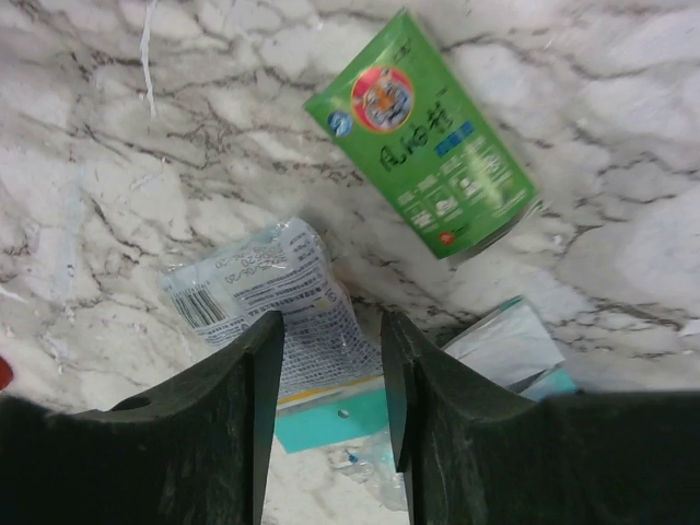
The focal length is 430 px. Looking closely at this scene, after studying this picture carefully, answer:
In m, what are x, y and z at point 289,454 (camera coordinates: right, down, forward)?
(-0.031, 0.093, 0.210)

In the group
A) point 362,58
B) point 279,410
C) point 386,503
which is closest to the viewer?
point 362,58

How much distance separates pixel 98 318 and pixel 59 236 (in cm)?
4.0

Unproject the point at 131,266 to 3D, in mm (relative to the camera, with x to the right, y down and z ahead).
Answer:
(-88, 1, 171)

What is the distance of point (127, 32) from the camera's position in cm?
12.8

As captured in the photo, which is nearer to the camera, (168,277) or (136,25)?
(136,25)

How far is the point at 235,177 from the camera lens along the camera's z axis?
14.4 cm

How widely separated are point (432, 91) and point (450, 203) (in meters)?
0.028

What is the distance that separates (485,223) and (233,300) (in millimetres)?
87

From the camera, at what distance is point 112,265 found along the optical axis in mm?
173

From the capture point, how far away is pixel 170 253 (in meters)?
0.165

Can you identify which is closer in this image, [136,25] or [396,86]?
[396,86]

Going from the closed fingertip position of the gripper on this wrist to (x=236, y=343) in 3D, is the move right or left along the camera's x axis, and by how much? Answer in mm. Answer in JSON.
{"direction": "left", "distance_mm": 23}

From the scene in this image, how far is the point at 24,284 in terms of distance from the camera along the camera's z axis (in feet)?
0.619

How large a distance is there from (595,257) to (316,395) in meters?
0.111

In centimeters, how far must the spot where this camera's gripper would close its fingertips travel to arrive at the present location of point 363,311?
1.6

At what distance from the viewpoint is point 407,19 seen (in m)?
0.095

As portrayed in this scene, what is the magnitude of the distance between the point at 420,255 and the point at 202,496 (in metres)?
0.099

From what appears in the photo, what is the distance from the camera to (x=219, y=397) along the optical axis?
7.8 centimetres

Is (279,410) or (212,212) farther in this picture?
(279,410)

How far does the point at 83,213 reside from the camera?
0.163 metres

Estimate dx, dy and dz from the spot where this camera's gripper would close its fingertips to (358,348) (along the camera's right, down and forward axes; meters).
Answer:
(0.009, 0.012, 0.006)

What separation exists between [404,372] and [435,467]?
1.25 inches

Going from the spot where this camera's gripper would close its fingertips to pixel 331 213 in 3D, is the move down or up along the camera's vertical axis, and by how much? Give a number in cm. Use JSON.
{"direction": "up", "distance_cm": 3.5}

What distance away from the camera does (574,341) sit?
14.9 centimetres

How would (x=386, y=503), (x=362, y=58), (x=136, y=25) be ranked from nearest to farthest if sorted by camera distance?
1. (x=362, y=58)
2. (x=136, y=25)
3. (x=386, y=503)

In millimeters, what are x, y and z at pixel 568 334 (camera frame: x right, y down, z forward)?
(75, 24, 148)
